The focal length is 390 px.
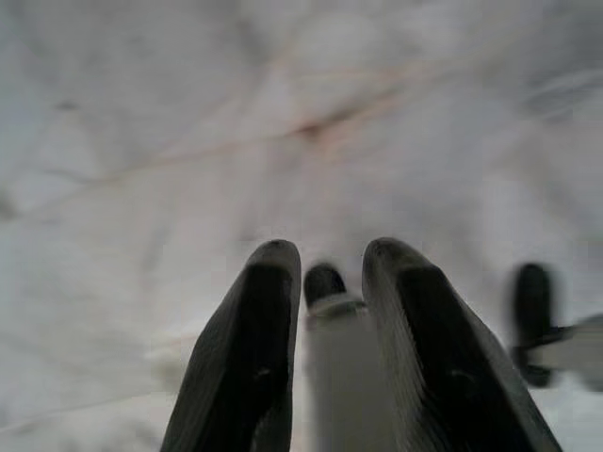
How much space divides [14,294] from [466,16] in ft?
3.395

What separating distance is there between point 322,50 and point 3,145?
672 millimetres

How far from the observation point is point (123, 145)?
29.38 inches

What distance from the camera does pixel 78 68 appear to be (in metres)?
0.762

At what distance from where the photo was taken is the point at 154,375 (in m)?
0.719

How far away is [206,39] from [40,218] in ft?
1.597

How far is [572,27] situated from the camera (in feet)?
2.289

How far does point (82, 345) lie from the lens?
2.475 feet

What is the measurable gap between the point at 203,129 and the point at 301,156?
8.14 inches

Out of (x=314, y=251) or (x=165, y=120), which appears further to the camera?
(x=165, y=120)

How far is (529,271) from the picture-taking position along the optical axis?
1.573 feet

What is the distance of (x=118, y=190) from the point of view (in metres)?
0.744

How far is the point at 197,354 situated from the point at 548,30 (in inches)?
34.34

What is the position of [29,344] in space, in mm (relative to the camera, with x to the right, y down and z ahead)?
(-556, 241, 772)

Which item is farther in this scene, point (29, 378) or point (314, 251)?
point (29, 378)

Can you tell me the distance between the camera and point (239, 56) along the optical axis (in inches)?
28.51

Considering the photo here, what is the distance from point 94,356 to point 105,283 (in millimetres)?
146

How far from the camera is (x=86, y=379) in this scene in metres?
0.753

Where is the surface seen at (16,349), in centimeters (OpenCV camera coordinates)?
(-58.6, 25.4, 77.7)

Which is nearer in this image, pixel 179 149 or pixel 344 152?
pixel 344 152

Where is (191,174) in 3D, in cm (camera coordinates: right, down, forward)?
(-21.2, -9.5, 72.1)
